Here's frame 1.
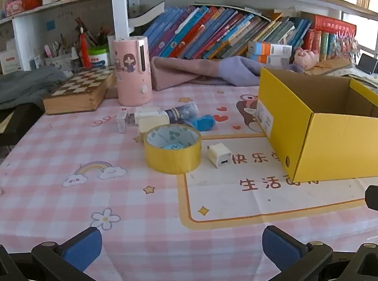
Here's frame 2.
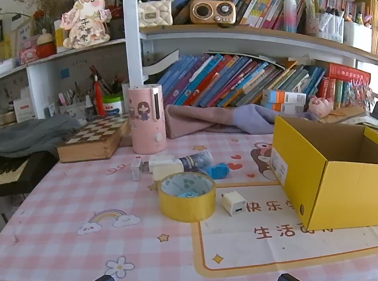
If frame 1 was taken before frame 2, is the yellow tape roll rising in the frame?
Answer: no
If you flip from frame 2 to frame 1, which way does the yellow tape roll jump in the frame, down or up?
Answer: up
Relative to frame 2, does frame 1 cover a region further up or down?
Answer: down
